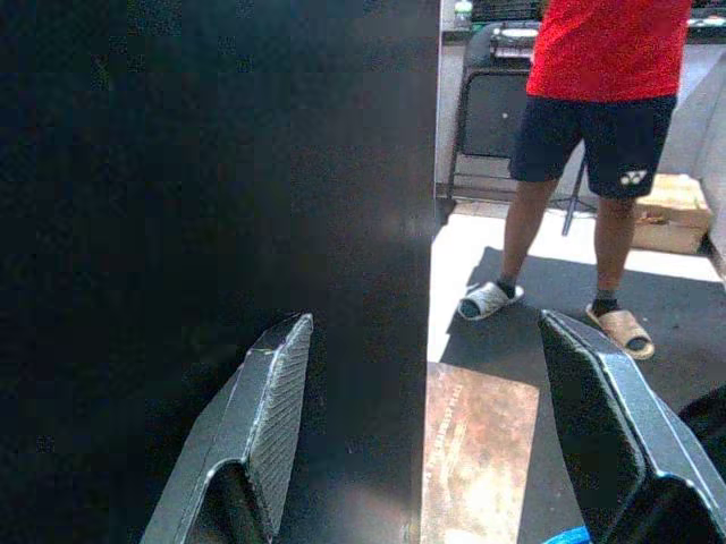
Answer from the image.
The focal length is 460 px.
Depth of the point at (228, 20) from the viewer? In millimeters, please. That's 88 millimeters.
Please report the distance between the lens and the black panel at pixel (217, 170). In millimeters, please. I'd estimate 93 millimeters.
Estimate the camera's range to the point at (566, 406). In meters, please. The camera is 0.089 meters from the point at (566, 406).
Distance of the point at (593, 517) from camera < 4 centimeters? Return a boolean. false
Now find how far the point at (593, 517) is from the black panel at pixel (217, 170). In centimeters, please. Close to 9.4 centimeters.
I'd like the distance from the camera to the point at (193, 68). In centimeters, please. Roughly 8.3 centimeters.
